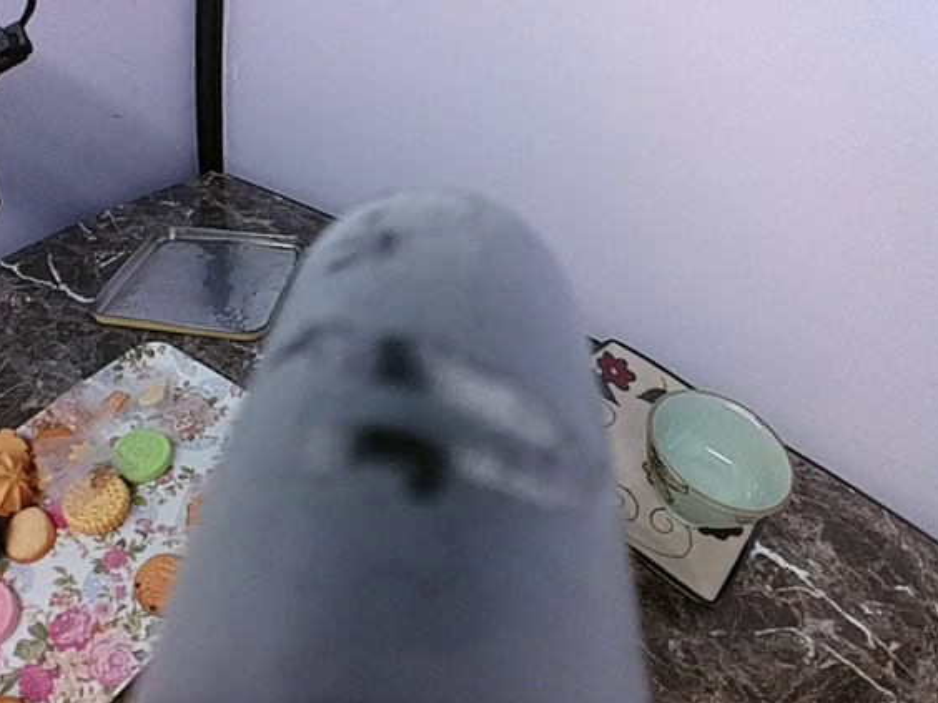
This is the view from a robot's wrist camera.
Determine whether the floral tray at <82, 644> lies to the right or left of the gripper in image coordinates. Left
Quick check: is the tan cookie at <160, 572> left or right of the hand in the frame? Left
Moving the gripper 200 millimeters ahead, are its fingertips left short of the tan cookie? No
